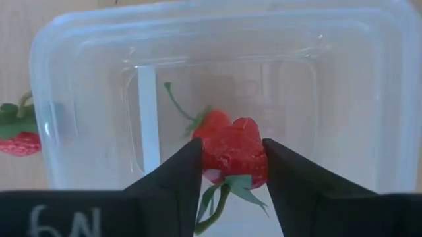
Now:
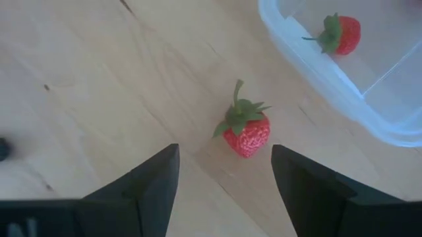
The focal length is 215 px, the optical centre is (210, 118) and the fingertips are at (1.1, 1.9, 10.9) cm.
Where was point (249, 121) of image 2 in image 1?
[24, 132]
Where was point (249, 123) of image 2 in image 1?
[23, 133]
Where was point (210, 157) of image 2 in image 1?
out of view
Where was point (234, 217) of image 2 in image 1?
out of view
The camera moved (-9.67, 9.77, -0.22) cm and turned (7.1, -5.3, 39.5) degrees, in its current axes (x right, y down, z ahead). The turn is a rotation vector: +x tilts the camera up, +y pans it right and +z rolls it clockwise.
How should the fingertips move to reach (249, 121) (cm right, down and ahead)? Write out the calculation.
Same point in image 1: (24, 132)
Lens distortion: small
Without the rotation = (24, 132) rotated by (-7.1, 5.3, -39.5) degrees = (105, 263)
Parallax in x = 105 - 249 = -144 px
Pixels from centre = 105 - 210 = -105 px
Depth = (focal length * move right - pixels from centre * move ahead) / parallax = (215 * (-9.67) - (-105) * (-0.22)) / (-144) = (-2079.05 - 23.1) / (-144) = -2102.15 / (-144) = 14.6 cm
Right of the camera = (x - centre x) * depth / focal length = (249 - 210) * 14.6 / 215 = 2.6 cm
Down from the camera = (y - centre y) * depth / focal length = (121 - 118) * 14.6 / 215 = 0.2 cm
Offset = (right, down, depth) - fingertips = (2.6, 0.2, 14.6) - (1.1, 1.9, 10.9) = (1.5, -1.7, 3.7) cm
Between the fingers? no
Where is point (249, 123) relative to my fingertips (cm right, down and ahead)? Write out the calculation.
Same point in image 1: (23, 133)
Lens distortion: small
Without the rotation = (23, 133) rotated by (-7.1, 5.3, -39.5) degrees = (105, 264)
Parallax in x = 105 - 249 = -144 px
Pixels from centre = 105 - 210 = -105 px
Depth = (focal length * move right - pixels from centre * move ahead) / parallax = (215 * (-9.67) - (-105) * (-0.22)) / (-144) = (-2079.05 - 23.1) / (-144) = -2102.15 / (-144) = 14.6 cm
Right of the camera = (x - centre x) * depth / focal length = (249 - 210) * 14.6 / 215 = 2.6 cm
Down from the camera = (y - centre y) * depth / focal length = (123 - 118) * 14.6 / 215 = 0.3 cm
Offset = (right, down, depth) - fingertips = (2.6, 0.3, 14.6) - (1.1, 1.9, 10.9) = (1.5, -1.6, 3.7) cm
Between the fingers? no
